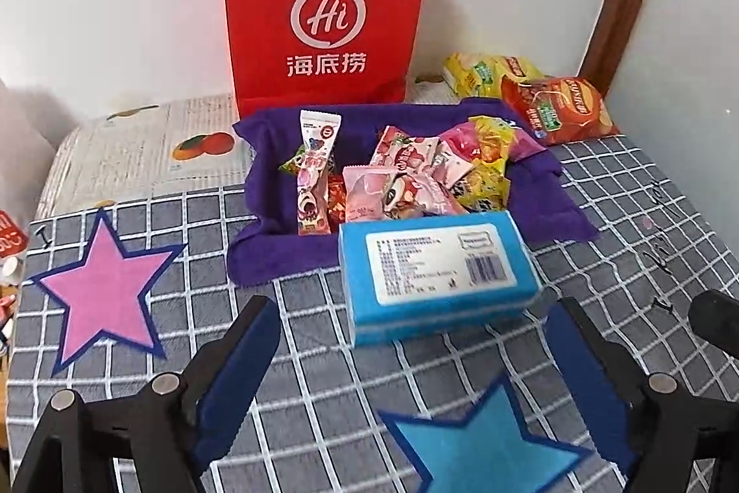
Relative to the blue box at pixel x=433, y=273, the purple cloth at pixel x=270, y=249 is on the left in the image.
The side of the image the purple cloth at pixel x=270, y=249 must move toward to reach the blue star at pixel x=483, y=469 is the right.
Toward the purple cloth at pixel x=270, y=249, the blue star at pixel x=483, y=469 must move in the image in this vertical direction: up.
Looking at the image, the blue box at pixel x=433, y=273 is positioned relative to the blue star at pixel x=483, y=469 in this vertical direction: up.
